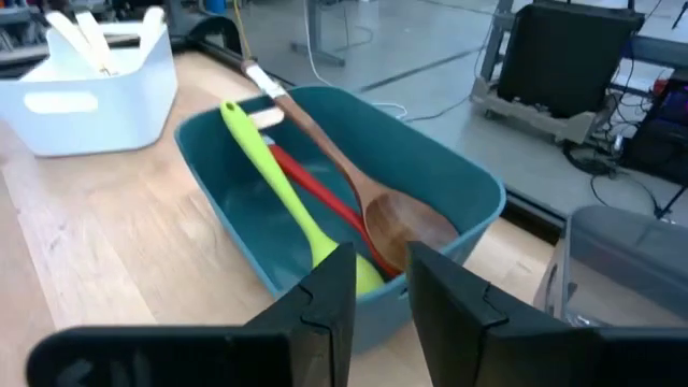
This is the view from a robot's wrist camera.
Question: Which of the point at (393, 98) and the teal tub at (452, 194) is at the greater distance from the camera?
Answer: The point at (393, 98)

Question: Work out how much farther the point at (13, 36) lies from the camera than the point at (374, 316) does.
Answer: 0.29 m

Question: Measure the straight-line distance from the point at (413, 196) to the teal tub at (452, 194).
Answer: 0.04 m

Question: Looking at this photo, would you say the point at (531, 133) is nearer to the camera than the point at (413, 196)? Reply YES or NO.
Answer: NO

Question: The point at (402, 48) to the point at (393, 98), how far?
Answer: 1.15 m

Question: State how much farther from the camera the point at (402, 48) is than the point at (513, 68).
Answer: 1.31 m

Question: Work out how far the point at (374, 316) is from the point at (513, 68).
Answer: 2.27 m

